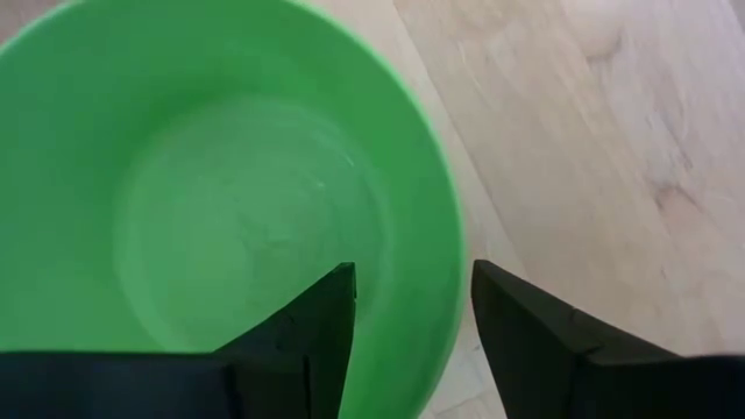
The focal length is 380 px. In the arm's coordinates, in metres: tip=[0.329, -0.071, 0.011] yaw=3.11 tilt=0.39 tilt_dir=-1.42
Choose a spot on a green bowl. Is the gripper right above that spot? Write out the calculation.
Green bowl: pixel (224, 162)
Spot straight below the gripper: (411, 270)
Gap right in the picture ≈ -0.064 m
Gap up in the picture ≈ 0.036 m
Picture right, in the arm's axes = (cos(yaw), sin(yaw)) = (cos(3.11), sin(3.11)) = (-1.000, 0.032)
Picture up, in the arm's axes = (-sin(yaw), cos(yaw)) = (-0.032, -1.000)
Move = gap right × picture right + gap up × picture up = -0.064 × (-1.000, 0.032) + 0.036 × (-0.032, -1.000) = (0.063, -0.038) m
New position = tip + move = (0.329, -0.071) + (0.063, -0.038) = (0.392, -0.109) m
Length of the move = √(0.063² + (-0.038)²) = 0.074 m
Lined up (within 0.02 m)? 0.074 ≥ 0.02, so no
